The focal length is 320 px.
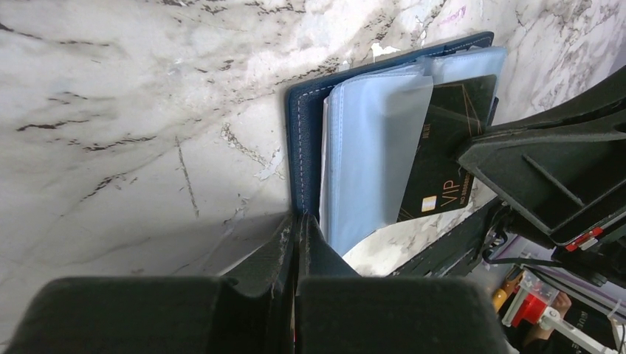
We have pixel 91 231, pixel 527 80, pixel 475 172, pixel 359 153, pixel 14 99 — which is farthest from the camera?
pixel 527 80

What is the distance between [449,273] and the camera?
0.384m

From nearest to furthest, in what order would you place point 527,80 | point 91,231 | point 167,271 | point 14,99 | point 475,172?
point 14,99, point 91,231, point 167,271, point 475,172, point 527,80

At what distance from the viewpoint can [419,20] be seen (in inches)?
5.97

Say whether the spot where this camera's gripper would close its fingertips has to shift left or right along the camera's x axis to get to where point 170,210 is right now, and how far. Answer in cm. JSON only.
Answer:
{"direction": "left", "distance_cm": 4.2}

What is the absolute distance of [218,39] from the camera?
3.72 inches

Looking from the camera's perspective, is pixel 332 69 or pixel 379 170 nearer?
pixel 332 69

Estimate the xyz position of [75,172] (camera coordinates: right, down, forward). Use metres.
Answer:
(-0.064, -0.002, 0.085)

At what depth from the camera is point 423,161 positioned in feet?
0.552

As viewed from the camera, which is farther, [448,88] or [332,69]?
[448,88]

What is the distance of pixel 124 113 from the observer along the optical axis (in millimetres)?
86

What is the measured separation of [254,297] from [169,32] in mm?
77

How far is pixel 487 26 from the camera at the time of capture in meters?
0.197

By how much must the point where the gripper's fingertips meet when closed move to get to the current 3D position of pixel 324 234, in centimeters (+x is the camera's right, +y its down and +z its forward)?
(1.1, 0.8, 1.0)

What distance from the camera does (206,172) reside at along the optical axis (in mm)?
111

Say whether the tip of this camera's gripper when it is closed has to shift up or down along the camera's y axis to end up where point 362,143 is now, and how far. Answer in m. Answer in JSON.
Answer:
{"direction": "up", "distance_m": 0.036}

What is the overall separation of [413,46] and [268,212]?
0.106 m

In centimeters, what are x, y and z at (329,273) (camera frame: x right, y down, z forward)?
(0.3, 2.3, 7.9)

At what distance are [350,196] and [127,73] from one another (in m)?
0.105

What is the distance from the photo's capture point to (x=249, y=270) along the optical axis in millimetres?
82

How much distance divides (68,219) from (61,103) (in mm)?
33

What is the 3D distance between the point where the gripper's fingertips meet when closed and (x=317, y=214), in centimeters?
1.0

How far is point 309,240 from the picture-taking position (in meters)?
0.107

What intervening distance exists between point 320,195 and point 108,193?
0.084 meters

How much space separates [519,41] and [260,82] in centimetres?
22.6

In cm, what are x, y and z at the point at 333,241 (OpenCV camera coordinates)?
(0.9, 3.1, 16.3)
